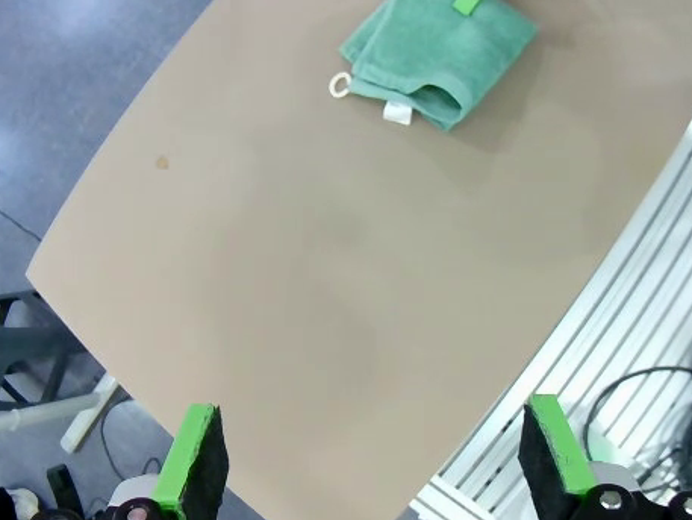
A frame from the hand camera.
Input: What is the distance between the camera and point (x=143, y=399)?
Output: 65.5 centimetres
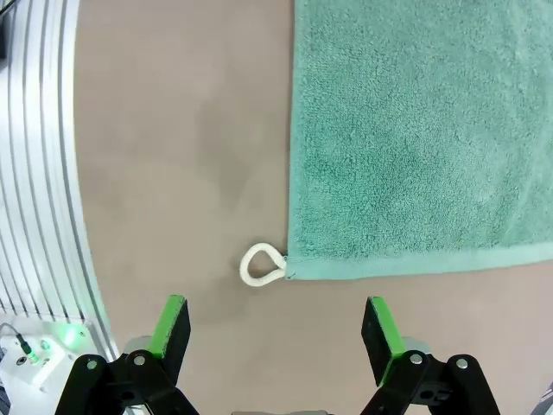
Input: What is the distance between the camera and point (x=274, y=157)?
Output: 17.8 centimetres
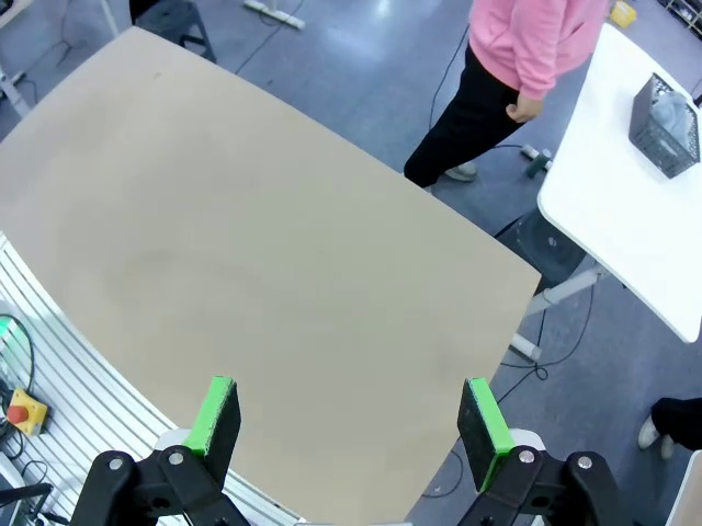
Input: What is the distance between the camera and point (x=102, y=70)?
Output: 75.7 centimetres
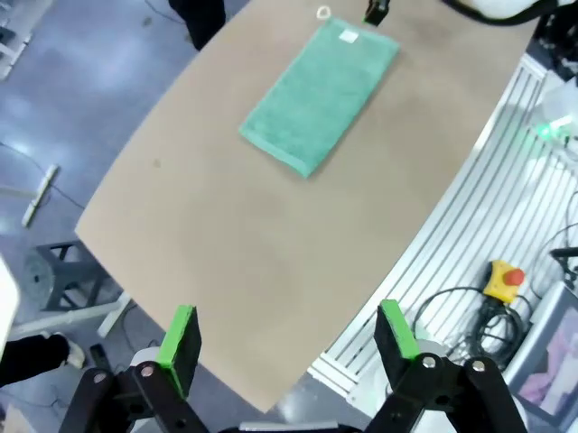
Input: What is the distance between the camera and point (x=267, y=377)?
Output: 57.9 centimetres
